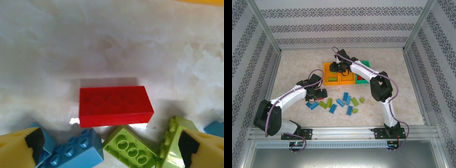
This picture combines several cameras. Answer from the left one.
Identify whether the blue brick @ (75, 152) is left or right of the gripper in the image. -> Left, that's it.
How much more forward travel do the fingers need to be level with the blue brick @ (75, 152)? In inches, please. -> About 0.7 in, forward only.
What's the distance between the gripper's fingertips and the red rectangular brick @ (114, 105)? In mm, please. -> It measures 31 mm.
